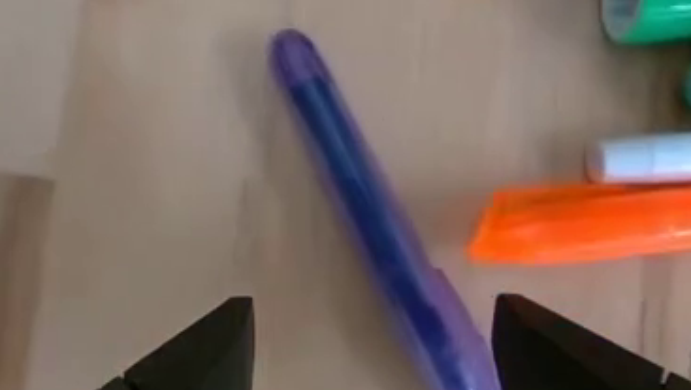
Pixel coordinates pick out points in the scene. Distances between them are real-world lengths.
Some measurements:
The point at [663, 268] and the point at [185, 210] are 4 inches apart.
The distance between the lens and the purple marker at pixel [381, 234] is 5 inches.
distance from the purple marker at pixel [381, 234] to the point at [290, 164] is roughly 1 inch
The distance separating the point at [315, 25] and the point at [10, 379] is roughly 4 inches.
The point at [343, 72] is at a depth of 5 inches.
